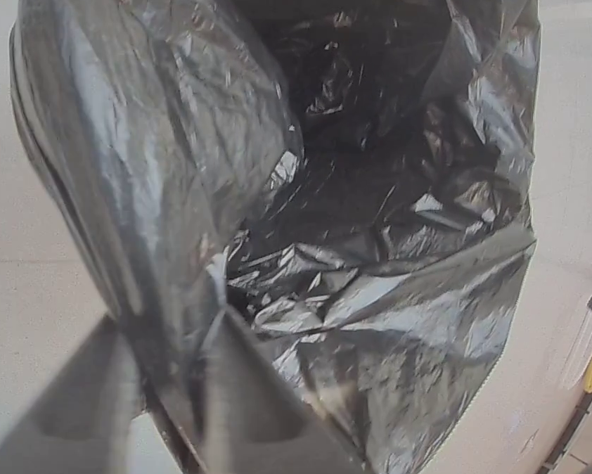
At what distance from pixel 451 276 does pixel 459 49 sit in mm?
97

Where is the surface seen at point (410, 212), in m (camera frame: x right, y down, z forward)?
(0.055, -0.010, 0.185)

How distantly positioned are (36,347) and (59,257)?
4.07 inches

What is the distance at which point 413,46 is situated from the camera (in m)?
0.170

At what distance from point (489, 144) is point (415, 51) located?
56mm

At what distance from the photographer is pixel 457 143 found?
0.182 meters

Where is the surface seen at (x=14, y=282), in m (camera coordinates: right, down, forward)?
(-0.250, 0.059, 0.282)

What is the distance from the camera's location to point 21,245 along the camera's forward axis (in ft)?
0.904

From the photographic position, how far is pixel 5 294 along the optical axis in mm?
281

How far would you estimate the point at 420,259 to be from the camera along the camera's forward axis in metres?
0.174

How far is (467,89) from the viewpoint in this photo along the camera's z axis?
0.167 m

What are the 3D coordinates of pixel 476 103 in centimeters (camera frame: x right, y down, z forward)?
(8.7, -5.5, 16.7)

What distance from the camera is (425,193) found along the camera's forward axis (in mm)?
188

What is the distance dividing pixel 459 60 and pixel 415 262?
91 mm

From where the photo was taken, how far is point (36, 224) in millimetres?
278

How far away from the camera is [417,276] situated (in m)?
0.170
